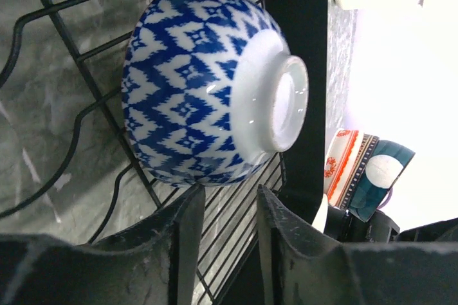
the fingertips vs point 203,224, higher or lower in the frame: higher
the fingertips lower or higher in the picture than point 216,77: lower
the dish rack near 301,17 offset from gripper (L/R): right by 5 centimetres
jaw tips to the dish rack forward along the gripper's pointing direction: 13 centimetres
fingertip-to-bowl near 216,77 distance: 7 centimetres
